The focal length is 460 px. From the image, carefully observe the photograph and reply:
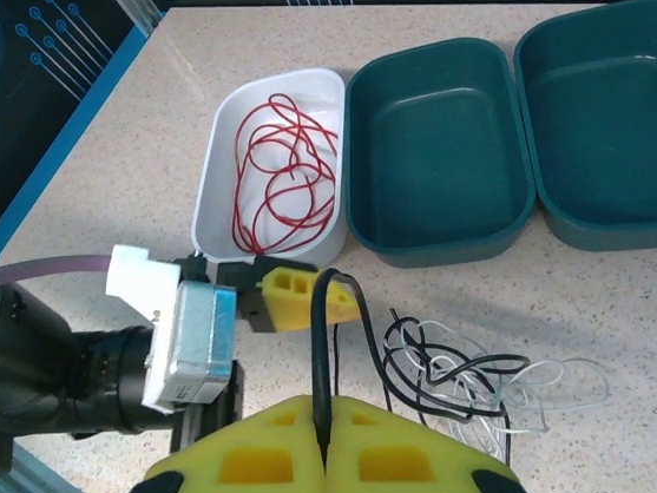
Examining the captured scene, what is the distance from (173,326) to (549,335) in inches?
12.87

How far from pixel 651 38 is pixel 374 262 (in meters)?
0.350

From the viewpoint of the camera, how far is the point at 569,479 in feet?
1.122

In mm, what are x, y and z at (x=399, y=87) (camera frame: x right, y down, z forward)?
(81, -182, 533)

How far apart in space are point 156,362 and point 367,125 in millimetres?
413

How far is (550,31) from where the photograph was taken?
1.519 ft

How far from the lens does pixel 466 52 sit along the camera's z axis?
0.491 metres

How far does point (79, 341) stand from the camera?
24.0cm

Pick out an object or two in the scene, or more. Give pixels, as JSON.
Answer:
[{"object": "black cable", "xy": [319, 350]}]

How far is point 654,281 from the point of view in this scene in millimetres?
385

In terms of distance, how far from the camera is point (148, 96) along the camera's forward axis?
2.396 feet

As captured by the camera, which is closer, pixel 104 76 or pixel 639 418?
pixel 639 418

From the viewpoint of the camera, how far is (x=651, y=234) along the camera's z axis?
13.96 inches

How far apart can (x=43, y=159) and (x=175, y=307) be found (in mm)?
729

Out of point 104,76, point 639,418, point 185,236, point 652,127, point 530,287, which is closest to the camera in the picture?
point 639,418

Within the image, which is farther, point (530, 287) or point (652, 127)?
point (652, 127)

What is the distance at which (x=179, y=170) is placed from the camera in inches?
24.68

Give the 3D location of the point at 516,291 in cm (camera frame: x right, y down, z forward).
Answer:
(16.8, 4.1, 41.6)
